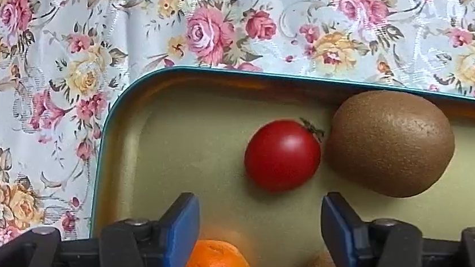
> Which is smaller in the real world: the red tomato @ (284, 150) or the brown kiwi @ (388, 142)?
red tomato
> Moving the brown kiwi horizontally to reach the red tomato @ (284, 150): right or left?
left
